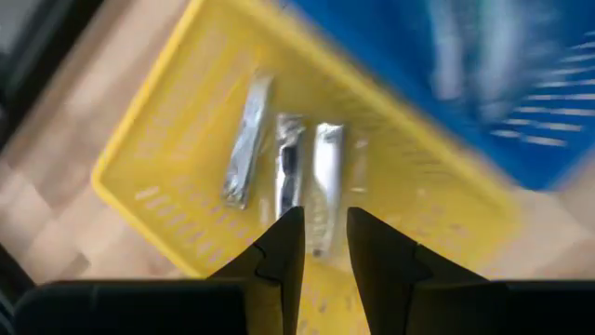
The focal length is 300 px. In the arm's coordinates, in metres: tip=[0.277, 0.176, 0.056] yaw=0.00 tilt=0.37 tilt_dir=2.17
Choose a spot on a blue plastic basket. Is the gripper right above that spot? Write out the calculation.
Blue plastic basket: at (562, 105)
Going straight down, the gripper lands at: (341, 201)
Error right in the image ≈ 0.105 m
Error up in the image ≈ 0.047 m
Image right, in the arm's axes = (cos(yaw), sin(yaw)) = (cos(0.00), sin(0.00)) = (1.000, 0.000)
Image up, in the arm's axes = (-sin(yaw), cos(yaw)) = (0.000, 1.000)
Move = error right × image right + error up × image up = 0.105 × (1.000, 0.000) + 0.047 × (0.000, 1.000) = (0.105, 0.047) m
Goal = tip + move = (0.277, 0.176) + (0.105, 0.047) = (0.382, 0.223) m
Distance to move = √(0.105² + 0.047²) = 0.115 m
Lined up (within 0.02 m)? 0.115 ≥ 0.02, so no
